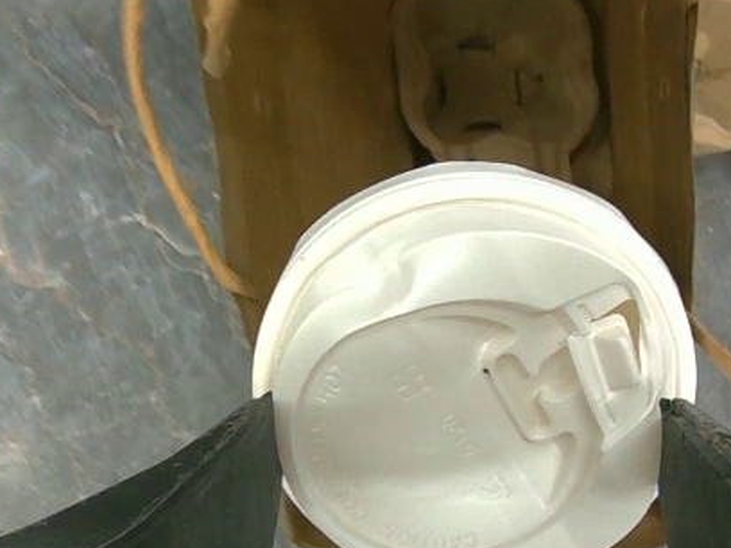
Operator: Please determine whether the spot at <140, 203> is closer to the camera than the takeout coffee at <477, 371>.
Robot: Nope
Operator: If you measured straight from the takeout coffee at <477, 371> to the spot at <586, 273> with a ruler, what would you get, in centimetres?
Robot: 2.7 cm
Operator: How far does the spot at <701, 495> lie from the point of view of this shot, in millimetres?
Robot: 109 mm
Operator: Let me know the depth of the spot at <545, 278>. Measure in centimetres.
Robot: 13.3 cm
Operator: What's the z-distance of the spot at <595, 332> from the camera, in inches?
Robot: 5.3 in
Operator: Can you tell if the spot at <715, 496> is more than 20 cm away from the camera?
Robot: Nope
